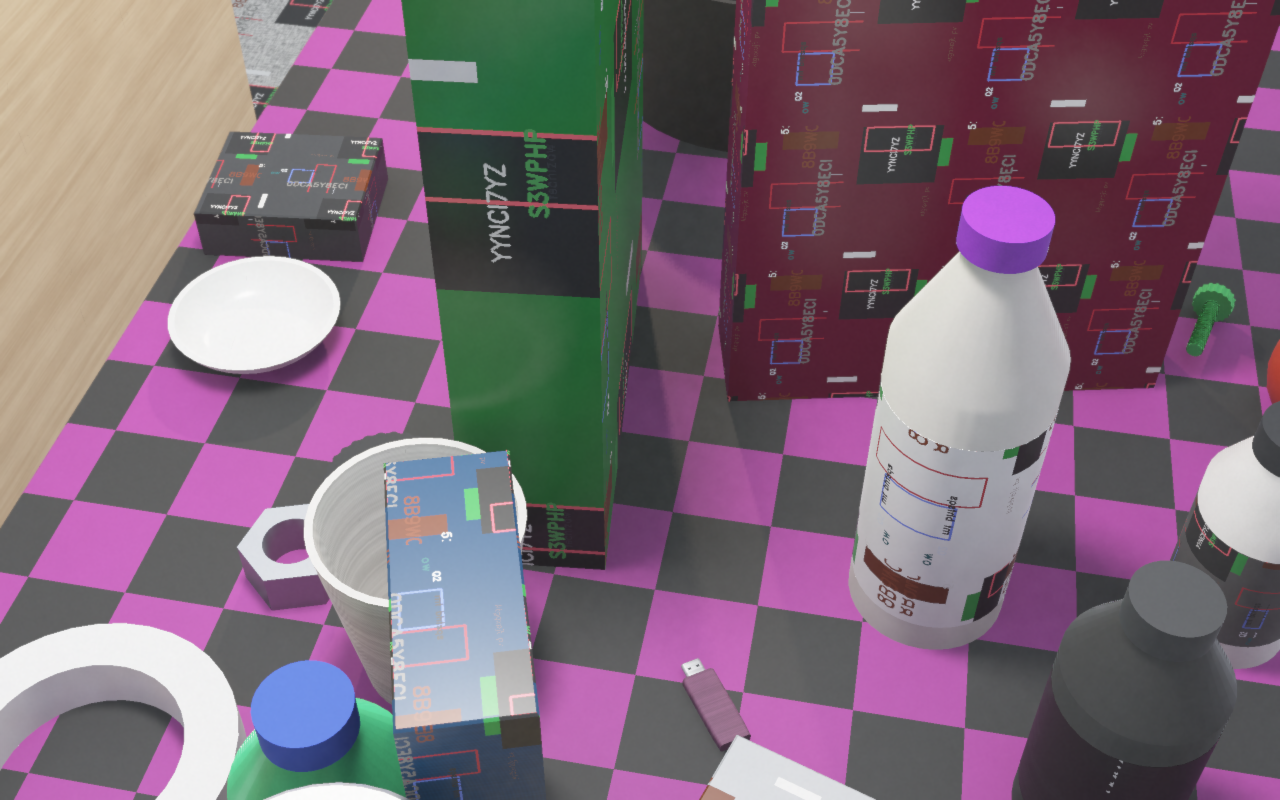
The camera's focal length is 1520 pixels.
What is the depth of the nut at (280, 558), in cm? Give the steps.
Actual span ≈ 4.3 cm
Opposite edges: (269, 508), (291, 607)
Apparent span = √((291 - 269)² + (607 - 508)²) = 101 px
Depth = focal length · actual span / apparent span = 1520 · 4.3 / 101 = 64.7 cm
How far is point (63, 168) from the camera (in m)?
1.10
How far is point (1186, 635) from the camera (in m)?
0.47
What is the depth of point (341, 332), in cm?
74.7
